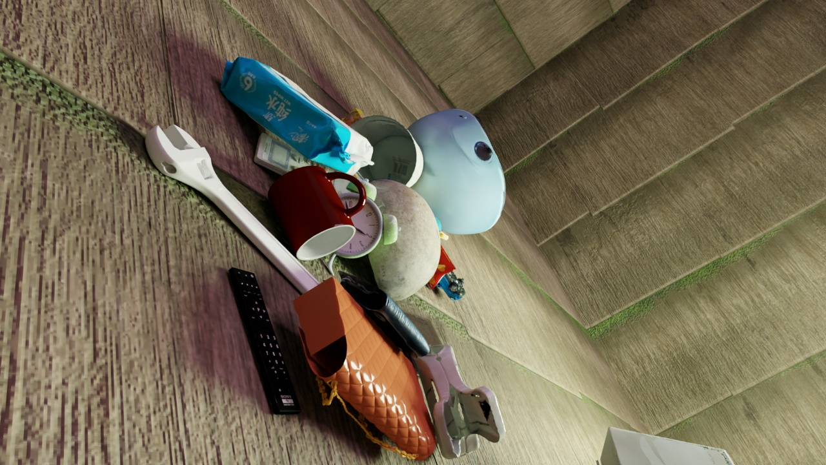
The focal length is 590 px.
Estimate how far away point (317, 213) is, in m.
0.636
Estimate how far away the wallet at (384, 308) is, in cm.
63.6
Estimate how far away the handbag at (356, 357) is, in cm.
56.3
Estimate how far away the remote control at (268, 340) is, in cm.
51.4
